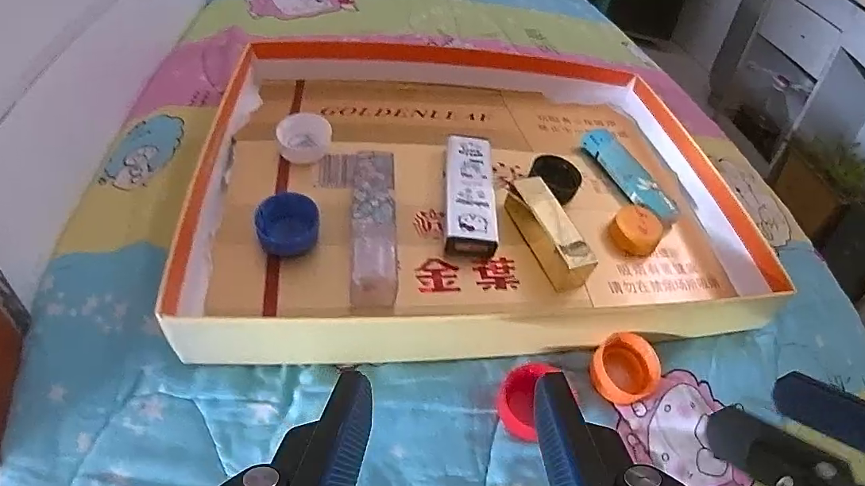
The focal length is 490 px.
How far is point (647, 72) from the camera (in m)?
0.467
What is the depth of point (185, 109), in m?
0.283
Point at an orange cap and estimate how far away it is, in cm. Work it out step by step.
Pixel: (635, 231)
Opposite edges: (615, 215), (657, 246)
Apparent span = √((657 − 615)² + (246 − 215)²) = 52 px
Real span ≈ 2.9 cm
Distance = focal length × real span / apparent span = 490 × 2.9 / 52 = 27.3 cm
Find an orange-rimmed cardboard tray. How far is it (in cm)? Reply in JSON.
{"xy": [229, 302], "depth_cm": 19.5}
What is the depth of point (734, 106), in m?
1.451
